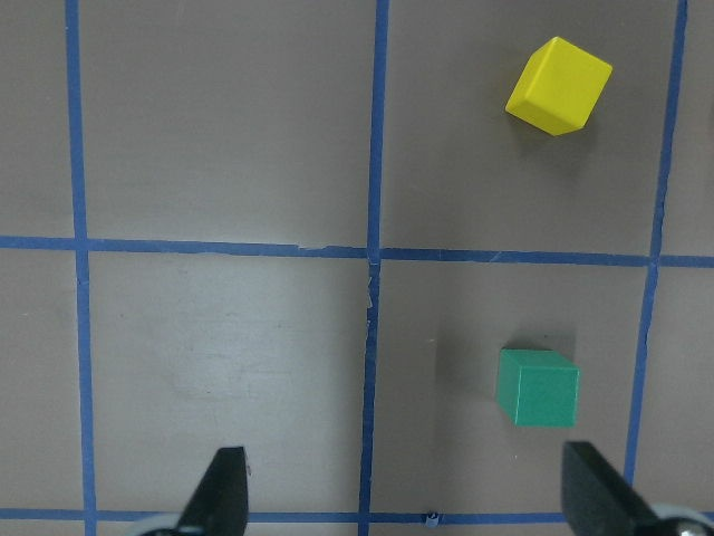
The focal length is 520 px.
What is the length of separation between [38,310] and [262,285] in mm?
189

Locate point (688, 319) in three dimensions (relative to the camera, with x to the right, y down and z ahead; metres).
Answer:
(0.290, 0.047, 0.456)

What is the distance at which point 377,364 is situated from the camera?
0.450 metres

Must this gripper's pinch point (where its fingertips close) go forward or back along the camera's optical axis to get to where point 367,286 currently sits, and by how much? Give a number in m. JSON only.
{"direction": "forward", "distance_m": 0.280}

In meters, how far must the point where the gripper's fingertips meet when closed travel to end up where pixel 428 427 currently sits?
0.314

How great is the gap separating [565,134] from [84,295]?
423 millimetres

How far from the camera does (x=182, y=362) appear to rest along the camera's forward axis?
1.452 ft

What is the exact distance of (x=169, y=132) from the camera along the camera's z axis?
16.42 inches

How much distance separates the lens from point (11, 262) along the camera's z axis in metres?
0.425

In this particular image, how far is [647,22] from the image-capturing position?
16.56 inches

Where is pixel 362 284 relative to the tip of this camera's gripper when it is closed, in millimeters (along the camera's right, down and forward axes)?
(-12, -44, 280)

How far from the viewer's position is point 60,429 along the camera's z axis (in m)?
0.446

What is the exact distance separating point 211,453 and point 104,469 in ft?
0.311

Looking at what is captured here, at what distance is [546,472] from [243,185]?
370 millimetres

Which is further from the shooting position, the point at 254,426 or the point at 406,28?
the point at 254,426

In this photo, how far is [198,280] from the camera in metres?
0.434

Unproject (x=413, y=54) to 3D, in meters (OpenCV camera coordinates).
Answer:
(0.042, -0.172, 0.417)

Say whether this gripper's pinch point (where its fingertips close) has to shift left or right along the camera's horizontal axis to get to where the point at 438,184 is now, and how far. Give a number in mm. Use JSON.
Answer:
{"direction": "right", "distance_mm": 53}

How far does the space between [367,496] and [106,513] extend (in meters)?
0.233

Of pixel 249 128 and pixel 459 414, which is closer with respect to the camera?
pixel 249 128

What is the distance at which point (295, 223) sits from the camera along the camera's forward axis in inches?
16.97

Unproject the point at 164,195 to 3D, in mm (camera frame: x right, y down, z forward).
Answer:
(-162, -58, 424)

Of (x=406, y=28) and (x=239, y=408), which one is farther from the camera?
(x=239, y=408)

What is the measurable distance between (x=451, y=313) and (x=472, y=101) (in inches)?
7.01

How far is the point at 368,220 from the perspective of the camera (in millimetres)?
433
